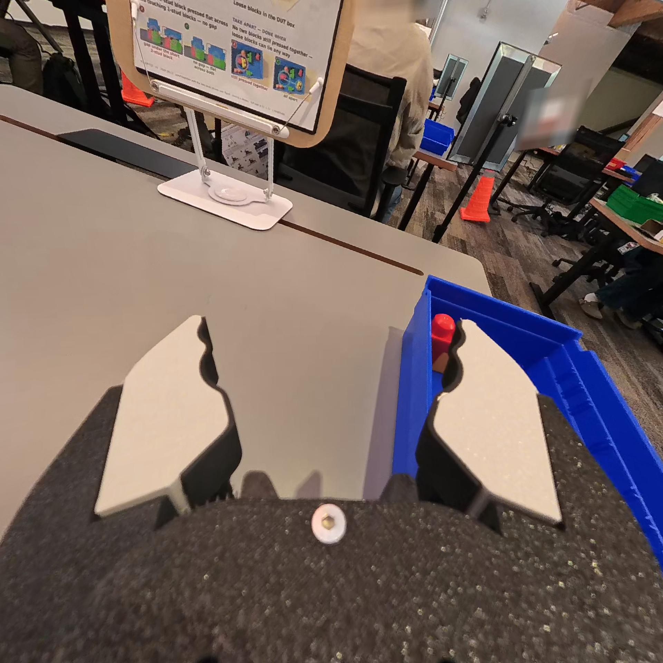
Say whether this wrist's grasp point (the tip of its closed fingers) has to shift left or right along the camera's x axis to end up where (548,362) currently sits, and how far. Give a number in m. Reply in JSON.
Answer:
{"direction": "right", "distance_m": 0.297}

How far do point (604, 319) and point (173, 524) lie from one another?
3.276 meters

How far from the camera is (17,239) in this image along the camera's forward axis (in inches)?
14.04

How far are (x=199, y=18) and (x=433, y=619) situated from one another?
0.616 metres

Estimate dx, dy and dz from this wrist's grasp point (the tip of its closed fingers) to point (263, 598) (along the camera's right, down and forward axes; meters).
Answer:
(-0.010, 0.049, -0.103)

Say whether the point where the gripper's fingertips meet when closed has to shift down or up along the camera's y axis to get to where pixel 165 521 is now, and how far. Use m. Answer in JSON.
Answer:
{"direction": "down", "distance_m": 0.047}

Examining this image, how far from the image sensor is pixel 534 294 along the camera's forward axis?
232.8cm

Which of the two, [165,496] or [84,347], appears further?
[84,347]

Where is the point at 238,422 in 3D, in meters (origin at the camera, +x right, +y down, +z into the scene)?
(-0.091, 0.089, 0.274)

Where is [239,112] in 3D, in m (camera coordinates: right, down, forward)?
(-0.143, -0.341, 0.432)

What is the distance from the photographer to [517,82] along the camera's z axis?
0.877m

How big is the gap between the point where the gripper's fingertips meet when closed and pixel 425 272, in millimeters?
483

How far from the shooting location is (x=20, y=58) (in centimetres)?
162.2

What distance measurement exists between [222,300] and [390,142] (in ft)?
3.298

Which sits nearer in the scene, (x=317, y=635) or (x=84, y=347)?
(x=317, y=635)

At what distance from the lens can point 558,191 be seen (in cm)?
321.8

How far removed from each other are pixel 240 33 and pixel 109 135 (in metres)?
0.441

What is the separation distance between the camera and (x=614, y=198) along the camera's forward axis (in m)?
1.863

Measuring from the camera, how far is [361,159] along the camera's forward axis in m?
1.094

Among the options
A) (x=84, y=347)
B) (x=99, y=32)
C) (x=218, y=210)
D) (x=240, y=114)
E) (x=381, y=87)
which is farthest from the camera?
(x=99, y=32)

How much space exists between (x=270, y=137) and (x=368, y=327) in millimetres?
369

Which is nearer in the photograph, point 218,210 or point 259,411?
point 259,411

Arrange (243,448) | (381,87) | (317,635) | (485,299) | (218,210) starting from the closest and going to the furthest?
(317,635) → (243,448) → (485,299) → (218,210) → (381,87)

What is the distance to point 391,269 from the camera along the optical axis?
0.547 m

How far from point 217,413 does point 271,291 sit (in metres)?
0.354

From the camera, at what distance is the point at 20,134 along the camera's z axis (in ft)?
1.734

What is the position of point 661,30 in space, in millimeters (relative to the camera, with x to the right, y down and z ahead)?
(5713, -5205, 4811)
